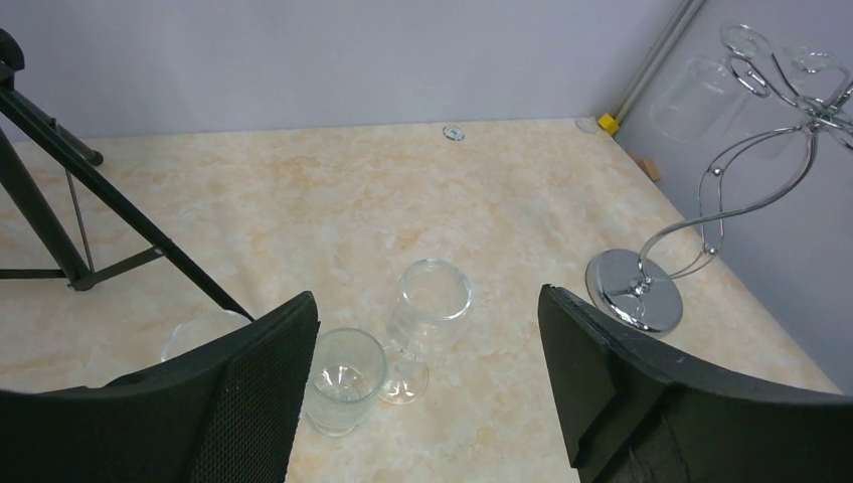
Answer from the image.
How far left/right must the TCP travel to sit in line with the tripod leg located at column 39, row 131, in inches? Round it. 10 inches left
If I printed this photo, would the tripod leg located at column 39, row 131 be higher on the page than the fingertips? yes
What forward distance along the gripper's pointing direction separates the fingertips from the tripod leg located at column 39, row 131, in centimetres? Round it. 16 centimetres
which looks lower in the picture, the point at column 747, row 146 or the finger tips the finger tips
